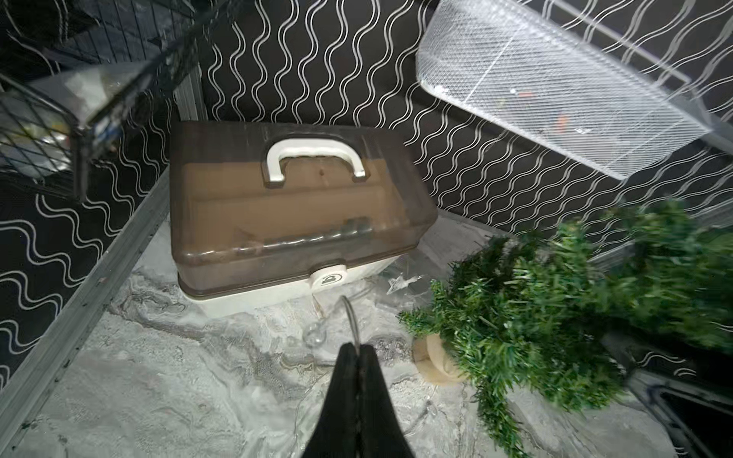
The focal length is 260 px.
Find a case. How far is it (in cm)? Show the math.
Location: (293, 206)
Edges: (170, 218), (436, 218)
Span in the image = 436 − 170 = 266 px
Actual span ≈ 30.5 cm
Distance from the camera = focal length × actual span / span in the image = 260 × 30.5 / 266 = 29.8 cm
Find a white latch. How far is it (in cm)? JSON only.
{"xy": [328, 278], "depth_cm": 33.4}
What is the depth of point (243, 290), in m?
0.29
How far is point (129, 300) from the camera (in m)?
0.37
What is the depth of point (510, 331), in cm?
26.9
